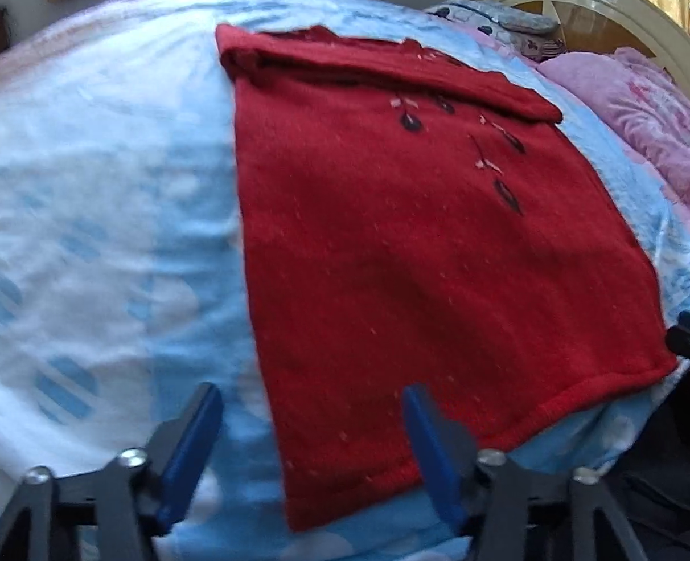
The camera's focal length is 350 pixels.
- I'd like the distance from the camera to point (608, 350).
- 164 mm
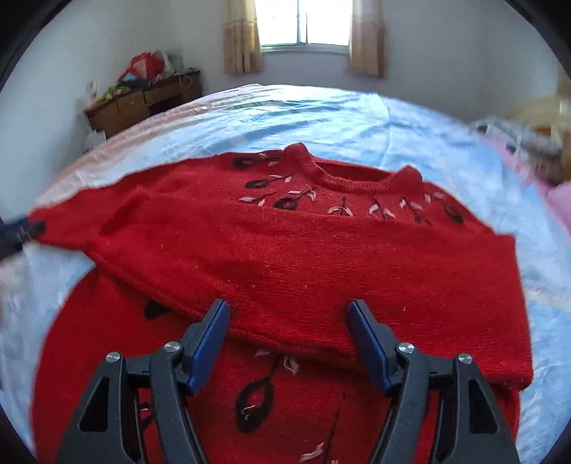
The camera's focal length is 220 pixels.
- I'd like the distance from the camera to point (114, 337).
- 99 mm
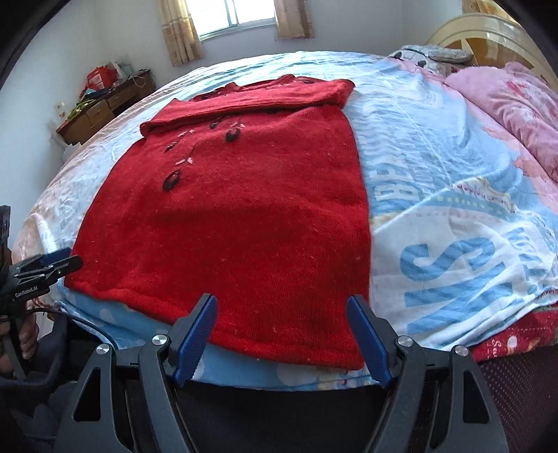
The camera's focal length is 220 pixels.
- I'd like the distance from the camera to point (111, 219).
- 200 mm
